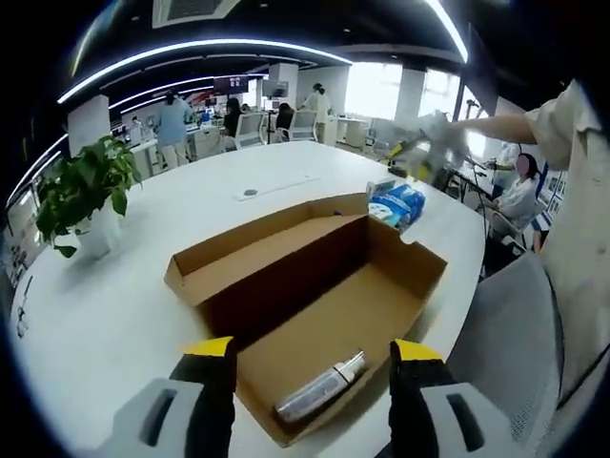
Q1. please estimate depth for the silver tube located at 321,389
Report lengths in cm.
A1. 16.9 centimetres.

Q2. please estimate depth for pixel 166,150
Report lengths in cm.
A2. 181.5 centimetres.

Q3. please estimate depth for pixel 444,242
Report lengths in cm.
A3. 43.5 centimetres.

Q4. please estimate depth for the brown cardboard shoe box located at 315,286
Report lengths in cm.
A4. 30.5 centimetres.

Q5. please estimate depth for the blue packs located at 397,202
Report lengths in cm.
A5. 47.2 centimetres.

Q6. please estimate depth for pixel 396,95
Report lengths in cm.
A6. 337.8 centimetres.

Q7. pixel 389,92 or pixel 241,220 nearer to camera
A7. Pixel 241,220.

